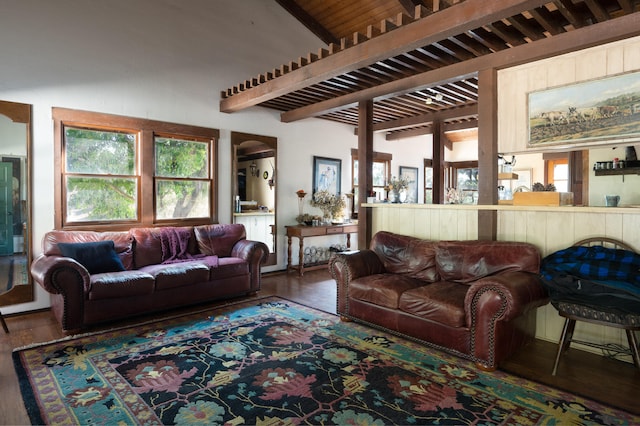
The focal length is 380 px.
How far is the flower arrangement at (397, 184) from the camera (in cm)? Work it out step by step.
Endpoints: (387, 184), (408, 184)
Physical span ≈ 33.2 cm
Span in the image = 408 - 387 = 21 px
Distance = focal length × physical span / span in the image = 380 × 33.2 / 21 = 600.8 cm
